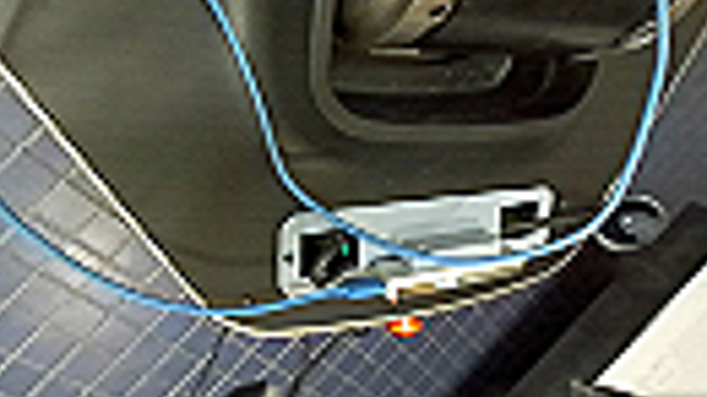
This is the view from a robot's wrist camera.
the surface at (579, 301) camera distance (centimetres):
111.0
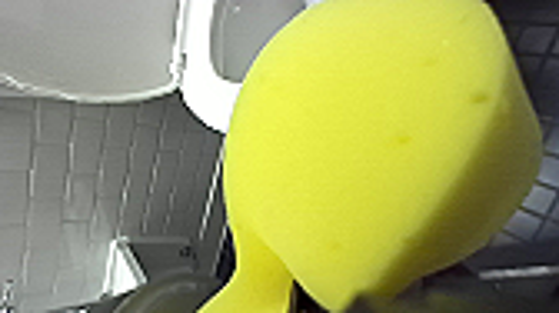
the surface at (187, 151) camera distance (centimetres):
102.0
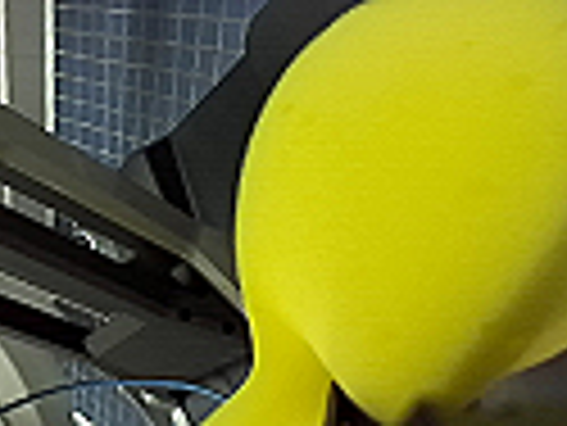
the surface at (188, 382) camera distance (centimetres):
30.4
